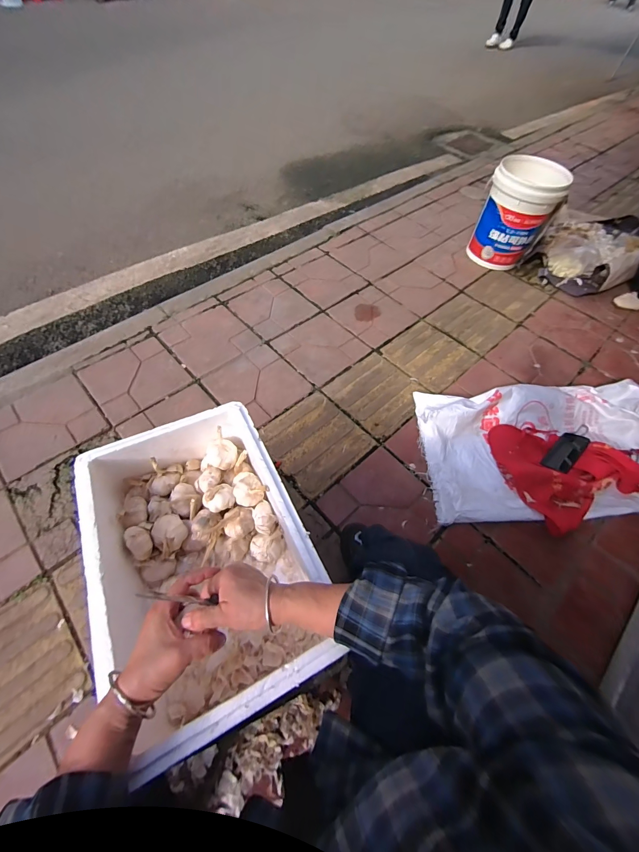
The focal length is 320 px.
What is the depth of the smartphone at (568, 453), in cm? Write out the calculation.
Edge pixels: (579, 434), (551, 470)
Real span across the view ≈ 14.2 cm
Apparent span = sqrt((579 - 551)^2 + (470 - 434)^2) = 46 px
Distance from the camera = focal length * real span / apparent span = 320 * 14.2 / 46 = 98.8 cm
